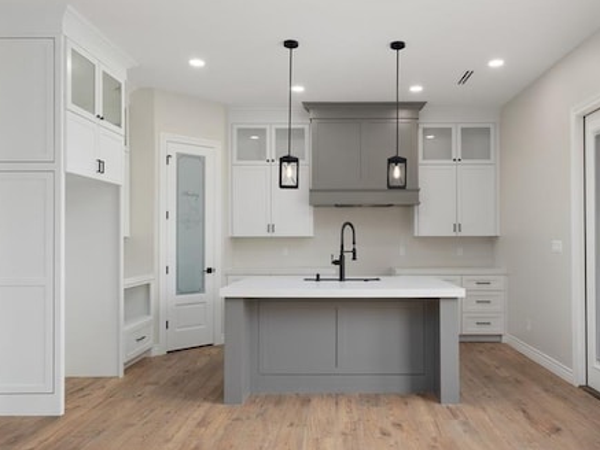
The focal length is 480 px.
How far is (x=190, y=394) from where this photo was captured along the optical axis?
3.80m

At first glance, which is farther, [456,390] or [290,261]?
[290,261]

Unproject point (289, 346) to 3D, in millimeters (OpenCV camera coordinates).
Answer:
(-79, 944, 3734)

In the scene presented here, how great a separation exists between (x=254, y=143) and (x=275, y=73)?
4.49 feet

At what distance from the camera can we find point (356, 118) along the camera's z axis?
5.56m

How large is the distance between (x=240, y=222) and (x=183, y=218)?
2.36 feet

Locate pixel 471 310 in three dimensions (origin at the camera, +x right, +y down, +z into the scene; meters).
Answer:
(2.03, 1.01, 5.52)

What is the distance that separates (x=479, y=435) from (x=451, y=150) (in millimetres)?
3764

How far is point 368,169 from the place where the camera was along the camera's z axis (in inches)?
218

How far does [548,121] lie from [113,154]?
12.7 feet

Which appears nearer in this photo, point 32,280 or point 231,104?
point 32,280

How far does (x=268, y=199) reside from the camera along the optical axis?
230 inches

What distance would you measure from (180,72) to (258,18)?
4.69 feet

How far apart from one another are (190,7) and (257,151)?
8.46ft

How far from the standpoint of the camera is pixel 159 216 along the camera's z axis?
521 centimetres

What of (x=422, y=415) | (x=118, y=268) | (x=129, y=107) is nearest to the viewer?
(x=422, y=415)

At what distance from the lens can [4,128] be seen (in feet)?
11.4

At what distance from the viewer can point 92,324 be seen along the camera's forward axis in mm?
4341

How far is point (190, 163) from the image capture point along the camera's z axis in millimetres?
5507

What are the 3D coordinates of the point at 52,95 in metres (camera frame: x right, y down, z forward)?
(-1.67, -0.88, 3.48)

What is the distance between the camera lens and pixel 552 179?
420 cm

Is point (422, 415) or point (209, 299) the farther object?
point (209, 299)

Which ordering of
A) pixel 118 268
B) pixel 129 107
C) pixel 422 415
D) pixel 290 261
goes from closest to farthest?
pixel 422 415, pixel 118 268, pixel 129 107, pixel 290 261
